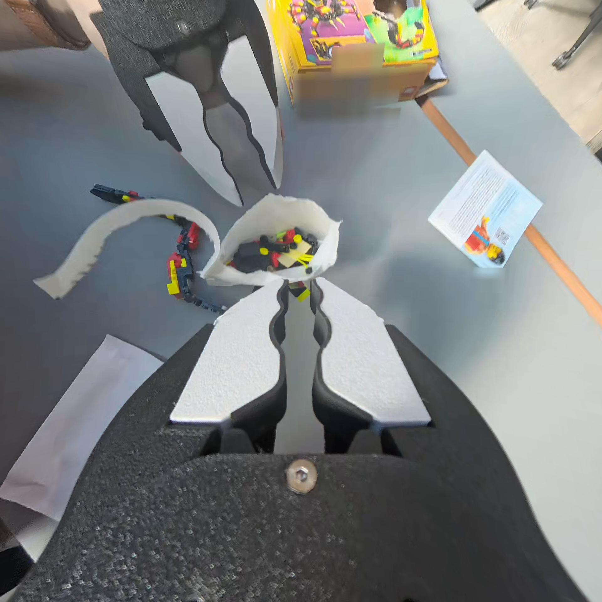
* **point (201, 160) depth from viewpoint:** 18.2 cm
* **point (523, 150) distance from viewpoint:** 33.2 cm
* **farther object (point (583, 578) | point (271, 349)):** point (583, 578)
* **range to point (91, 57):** 26.2 cm
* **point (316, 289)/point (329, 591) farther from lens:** point (316, 289)
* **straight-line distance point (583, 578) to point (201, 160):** 54.2 cm
